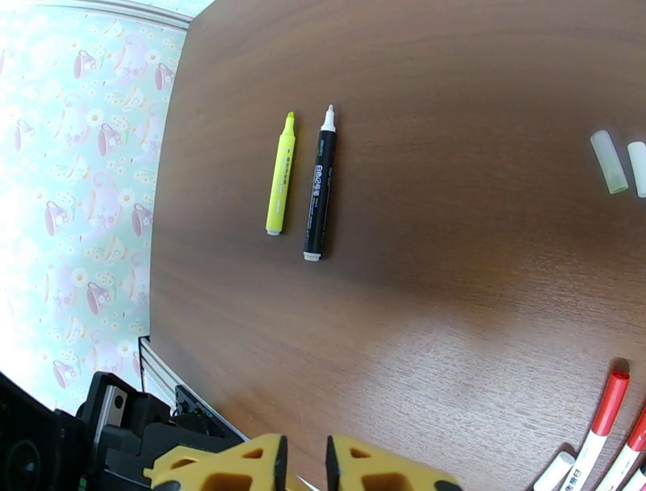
The point at column 532, row 28 has a depth from the camera of 0.152 m.
The real-world distance between the point at column 451, row 169 and the point at column 545, row 281 is approximately 0.099 m.
The camera is separated from the point at column 507, row 428 by 0.185 m.
